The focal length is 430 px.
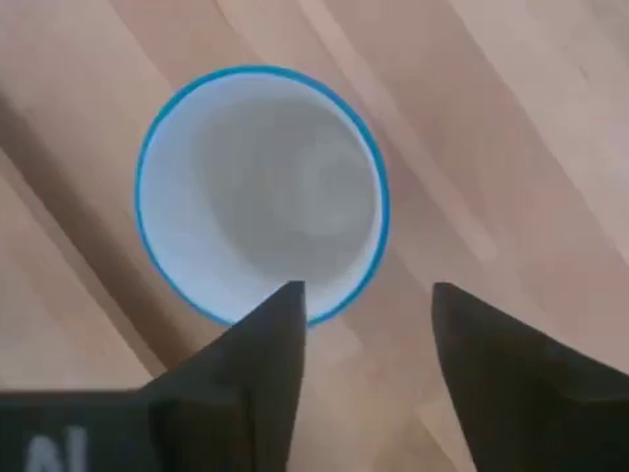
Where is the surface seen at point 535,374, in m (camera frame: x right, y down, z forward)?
(0.033, 0.020, 0.061)

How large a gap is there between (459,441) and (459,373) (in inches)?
7.34

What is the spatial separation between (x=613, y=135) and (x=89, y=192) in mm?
290

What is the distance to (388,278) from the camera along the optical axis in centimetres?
23.2

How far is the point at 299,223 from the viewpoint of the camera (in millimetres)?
216

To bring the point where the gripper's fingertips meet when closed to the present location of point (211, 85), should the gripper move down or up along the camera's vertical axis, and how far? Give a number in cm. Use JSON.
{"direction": "up", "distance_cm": 6.4}

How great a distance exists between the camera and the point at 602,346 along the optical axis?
0.690 feet

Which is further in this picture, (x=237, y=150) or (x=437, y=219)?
(x=437, y=219)

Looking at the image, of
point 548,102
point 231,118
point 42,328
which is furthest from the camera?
point 42,328

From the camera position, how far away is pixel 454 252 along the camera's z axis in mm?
220

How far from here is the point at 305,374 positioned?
258mm

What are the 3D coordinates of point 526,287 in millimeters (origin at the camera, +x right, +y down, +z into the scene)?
(110, 27, 214)

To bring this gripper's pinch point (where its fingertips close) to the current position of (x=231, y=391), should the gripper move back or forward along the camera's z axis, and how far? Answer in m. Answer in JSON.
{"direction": "back", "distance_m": 0.051}

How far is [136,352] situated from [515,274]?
0.21m

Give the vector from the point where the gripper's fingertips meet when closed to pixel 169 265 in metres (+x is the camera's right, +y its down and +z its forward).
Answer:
(-0.064, -0.009, 0.035)

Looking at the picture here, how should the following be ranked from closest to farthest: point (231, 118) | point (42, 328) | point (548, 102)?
point (231, 118), point (548, 102), point (42, 328)

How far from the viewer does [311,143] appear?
206 millimetres

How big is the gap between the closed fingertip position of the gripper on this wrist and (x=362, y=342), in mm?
143

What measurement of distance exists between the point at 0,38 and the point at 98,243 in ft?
0.44

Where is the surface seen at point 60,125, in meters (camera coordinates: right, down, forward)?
(-0.154, -0.067, 0.265)

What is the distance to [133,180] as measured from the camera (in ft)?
0.86

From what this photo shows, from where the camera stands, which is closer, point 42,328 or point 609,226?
point 609,226

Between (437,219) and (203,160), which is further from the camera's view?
(437,219)

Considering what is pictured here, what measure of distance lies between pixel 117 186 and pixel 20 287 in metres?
0.08

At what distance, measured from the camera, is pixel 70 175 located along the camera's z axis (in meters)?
0.27

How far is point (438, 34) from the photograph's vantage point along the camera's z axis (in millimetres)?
200

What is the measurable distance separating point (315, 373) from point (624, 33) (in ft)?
0.77
